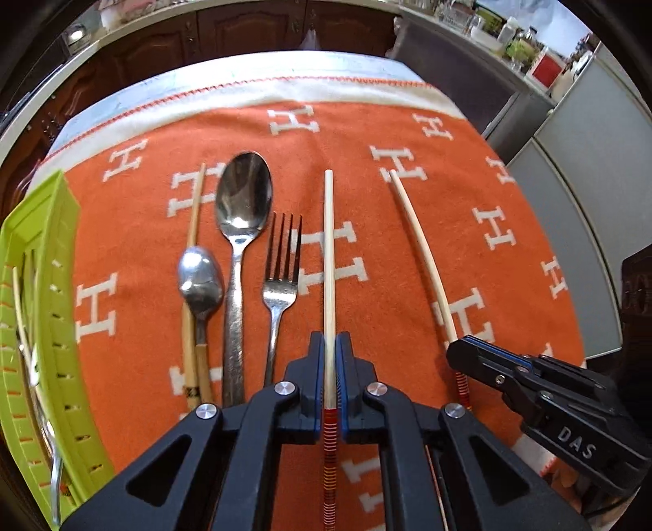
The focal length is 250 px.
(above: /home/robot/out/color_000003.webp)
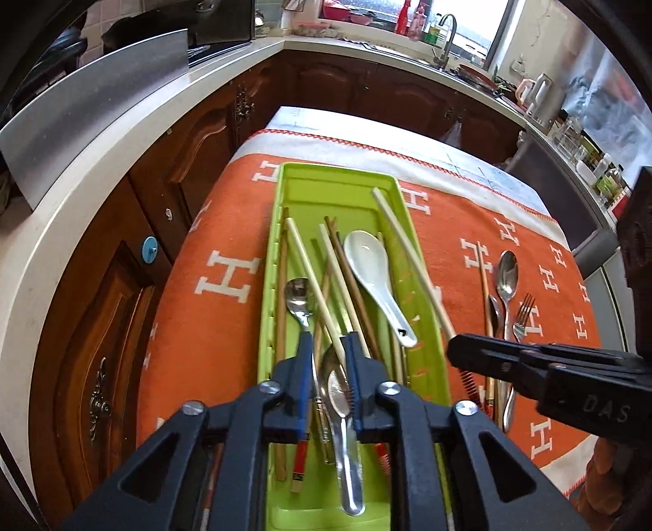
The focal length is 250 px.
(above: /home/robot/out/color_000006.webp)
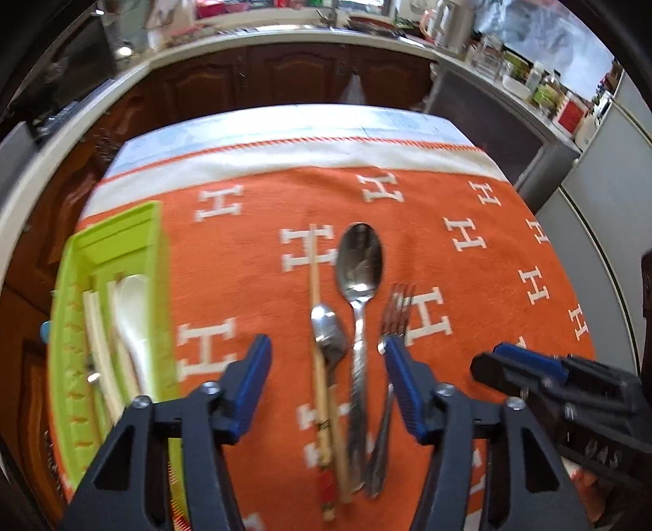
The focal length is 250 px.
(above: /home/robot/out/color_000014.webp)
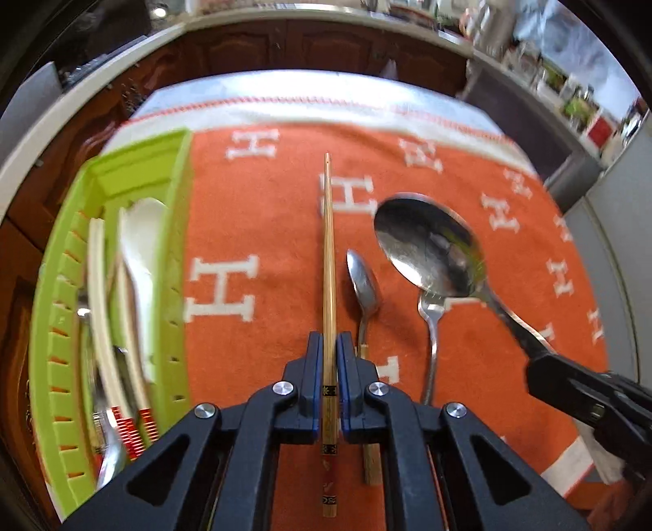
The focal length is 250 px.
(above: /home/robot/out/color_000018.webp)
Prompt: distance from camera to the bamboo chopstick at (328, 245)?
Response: 5.9 inches

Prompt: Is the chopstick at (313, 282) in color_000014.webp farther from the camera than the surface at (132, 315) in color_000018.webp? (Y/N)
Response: Y

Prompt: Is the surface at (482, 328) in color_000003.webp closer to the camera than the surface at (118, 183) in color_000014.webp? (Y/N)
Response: Y

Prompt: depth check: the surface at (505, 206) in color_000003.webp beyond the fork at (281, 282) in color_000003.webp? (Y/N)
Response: Y

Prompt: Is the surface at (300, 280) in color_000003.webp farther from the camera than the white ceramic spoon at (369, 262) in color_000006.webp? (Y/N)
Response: N

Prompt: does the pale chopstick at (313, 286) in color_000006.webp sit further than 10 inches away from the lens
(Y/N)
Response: N

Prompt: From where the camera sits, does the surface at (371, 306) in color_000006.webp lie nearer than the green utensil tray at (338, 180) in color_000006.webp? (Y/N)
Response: Y

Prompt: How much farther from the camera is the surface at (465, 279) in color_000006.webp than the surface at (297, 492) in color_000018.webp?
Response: 5.6 inches

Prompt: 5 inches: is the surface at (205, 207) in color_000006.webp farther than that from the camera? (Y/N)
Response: Y

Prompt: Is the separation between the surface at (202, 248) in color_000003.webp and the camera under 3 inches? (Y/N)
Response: N

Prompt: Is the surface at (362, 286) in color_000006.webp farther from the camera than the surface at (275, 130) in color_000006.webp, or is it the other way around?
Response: The surface at (275, 130) in color_000006.webp

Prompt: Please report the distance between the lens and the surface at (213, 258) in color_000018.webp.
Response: 6.3 inches

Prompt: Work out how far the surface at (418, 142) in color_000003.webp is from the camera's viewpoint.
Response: 9.0 inches

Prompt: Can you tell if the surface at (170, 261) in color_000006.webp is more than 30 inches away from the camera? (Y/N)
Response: N

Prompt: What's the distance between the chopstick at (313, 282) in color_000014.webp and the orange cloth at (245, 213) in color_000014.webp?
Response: 4.0 inches

